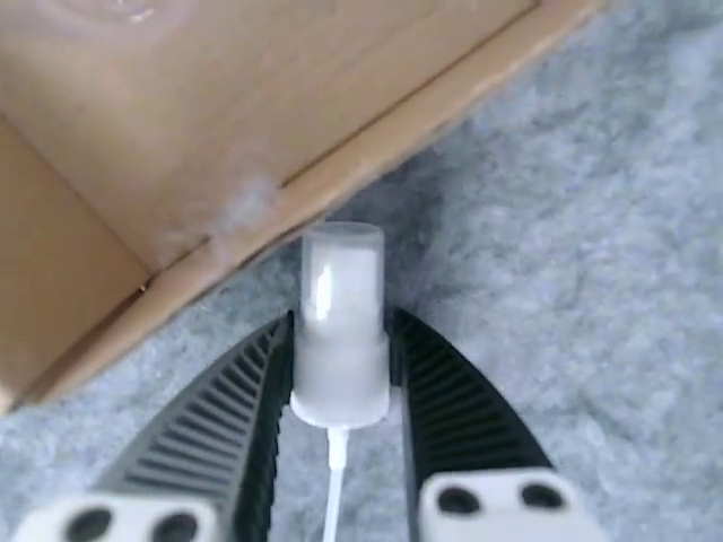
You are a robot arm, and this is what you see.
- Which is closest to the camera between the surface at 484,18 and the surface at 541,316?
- The surface at 484,18
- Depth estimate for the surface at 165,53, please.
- 10.0 centimeters
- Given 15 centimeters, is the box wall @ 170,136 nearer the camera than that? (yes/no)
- Yes
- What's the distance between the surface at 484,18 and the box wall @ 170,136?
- 6.6 centimeters
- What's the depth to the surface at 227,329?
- 11.9 centimeters
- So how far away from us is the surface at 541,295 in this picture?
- 11.5 centimeters
